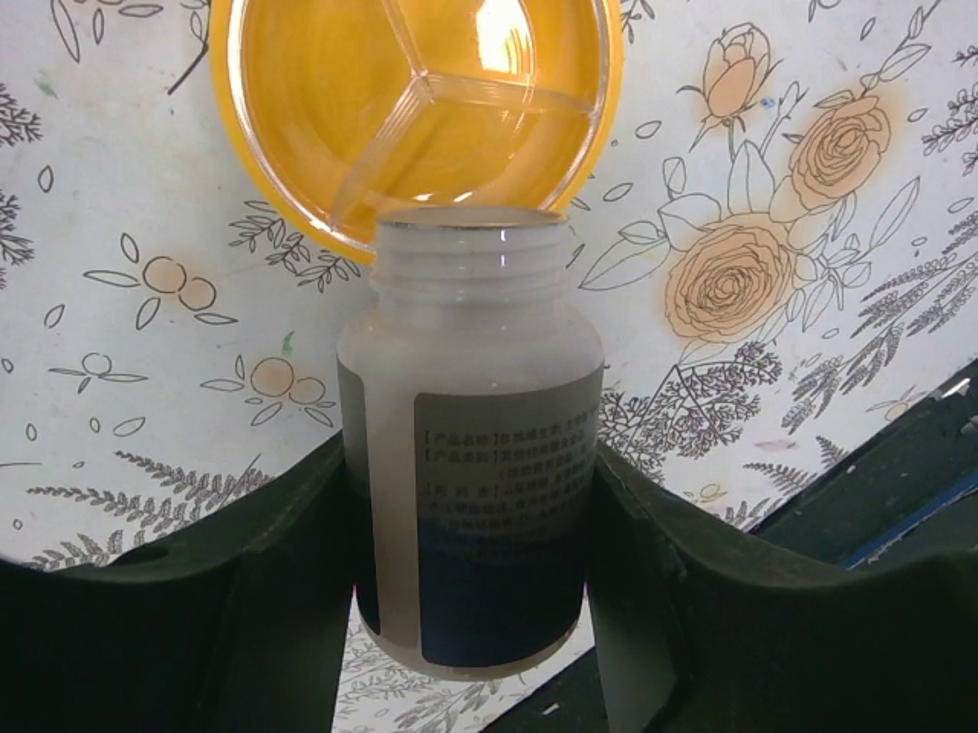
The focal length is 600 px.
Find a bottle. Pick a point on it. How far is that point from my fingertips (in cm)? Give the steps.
Where the fingertips would meet: pixel (471, 444), depth ≈ 14.9 cm
Bottle: pixel (474, 370), depth ≈ 9.3 cm
Ahead = object depth - fingertip depth = 9.3 - 14.9 = -5.6 cm
Right of the fingertips ≈ 0.1 cm
Down from the fingertips ≈ -1.8 cm
Distance = √(ahead² + right² + down²) = √((-5.6)² + 0.1² + (-1.8)²) = 5.9 cm
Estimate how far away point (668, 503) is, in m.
0.10
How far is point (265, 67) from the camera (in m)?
0.10
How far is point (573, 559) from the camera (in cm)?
11.4
